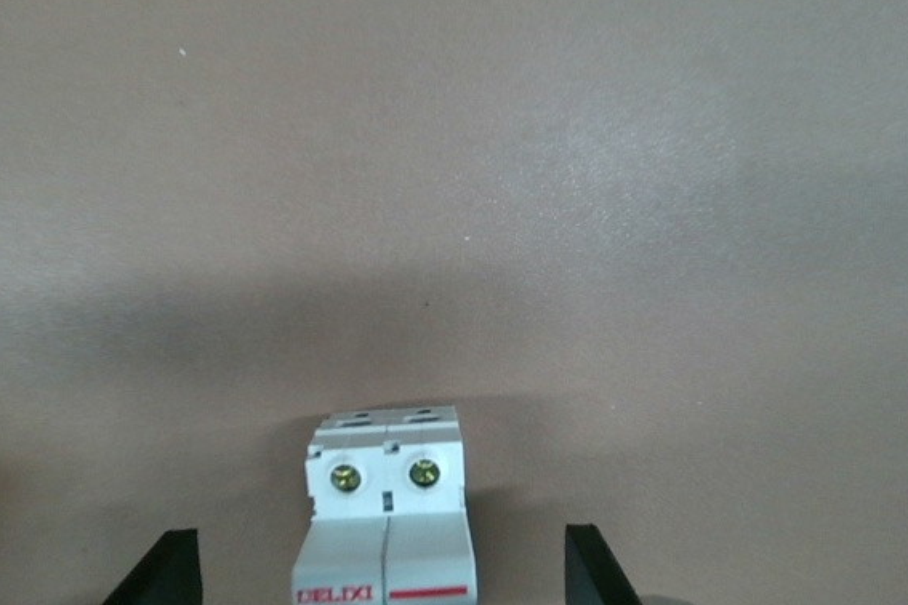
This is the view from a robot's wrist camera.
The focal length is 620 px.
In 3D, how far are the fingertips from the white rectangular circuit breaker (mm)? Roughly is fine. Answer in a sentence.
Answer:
The gap is 42 millimetres.
